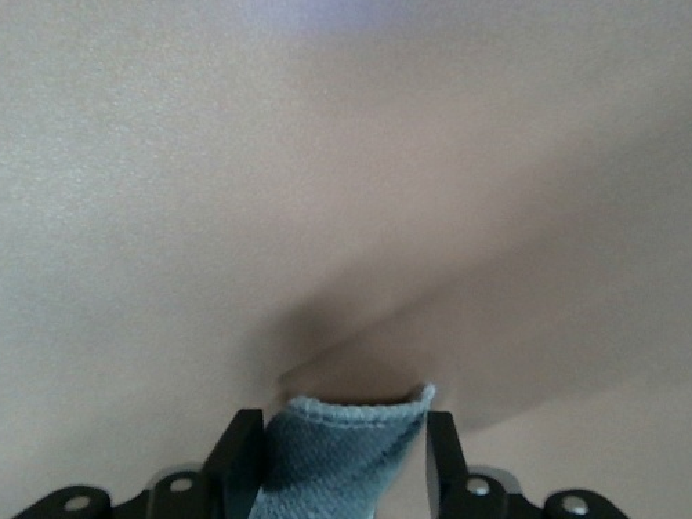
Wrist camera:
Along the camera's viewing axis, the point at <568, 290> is 151 mm out.
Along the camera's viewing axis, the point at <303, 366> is 164 mm out.
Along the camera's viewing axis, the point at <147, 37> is 133 mm out.
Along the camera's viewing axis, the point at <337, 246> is 150 mm out.
